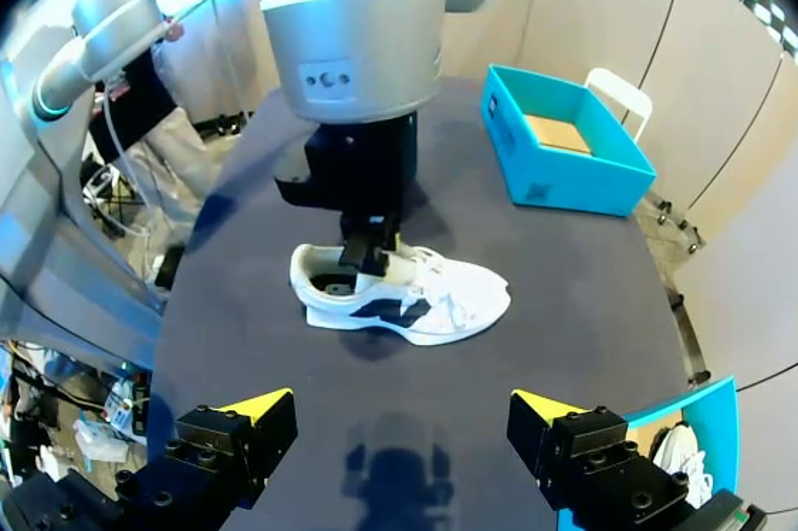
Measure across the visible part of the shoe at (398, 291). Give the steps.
Physical size ≈ 10.7 cm
Endpoints: (391, 330), (406, 250)
Apparent size = √((406 − 391)² + (330 − 250)²) = 81 px
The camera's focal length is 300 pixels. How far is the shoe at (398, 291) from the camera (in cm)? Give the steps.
Depth = focal length × physical size / apparent size = 300 × 10.7 / 81 = 39.6 cm
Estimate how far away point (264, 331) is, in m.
0.409
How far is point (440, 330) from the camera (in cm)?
38.3
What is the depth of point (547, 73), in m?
1.359
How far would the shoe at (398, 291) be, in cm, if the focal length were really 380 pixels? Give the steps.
Depth = focal length × physical size / apparent size = 380 × 10.7 / 81 = 50.2 cm
